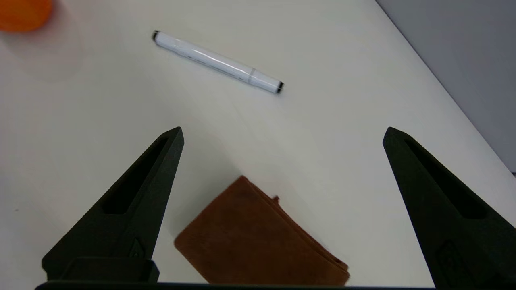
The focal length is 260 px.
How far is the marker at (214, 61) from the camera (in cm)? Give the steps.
True span ≈ 16.4 cm
Edges: (152, 35), (281, 89)
Span in the image = √((281 − 152)² + (89 − 35)²) = 140 px
Depth = focal length × true span ÷ span in the image = 260 × 16.4 ÷ 140 = 30.5 cm
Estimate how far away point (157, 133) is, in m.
0.293
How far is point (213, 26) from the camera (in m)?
0.316
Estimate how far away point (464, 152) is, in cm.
31.9
